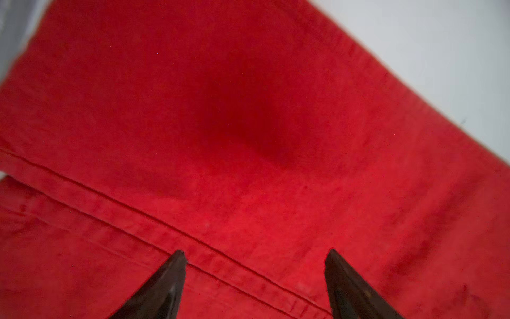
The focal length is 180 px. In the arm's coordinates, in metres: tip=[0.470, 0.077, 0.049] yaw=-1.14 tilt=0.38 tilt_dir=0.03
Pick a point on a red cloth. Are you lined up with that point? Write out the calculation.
Red cloth: at (215, 131)
Where the gripper would land: (244, 223)
Offset right in the image ≈ -0.019 m
Offset up in the image ≈ 0.062 m
Image right, in the arm's axes = (cos(yaw), sin(yaw)) = (cos(-1.14), sin(-1.14)) = (0.418, -0.909)
Image up, in the arm's axes = (-sin(yaw), cos(yaw)) = (0.909, 0.418)
Move = offset right * image right + offset up * image up = -0.019 * (0.418, -0.909) + 0.062 * (0.909, 0.418) = (0.048, 0.043) m
Target = tip + move = (0.470, 0.077) + (0.048, 0.043) = (0.518, 0.120) m
Distance to move = sqrt(0.048^2 + 0.043^2) = 0.064 m
Lined up (within 0.02 m)? 0.064 >= 0.02, so no
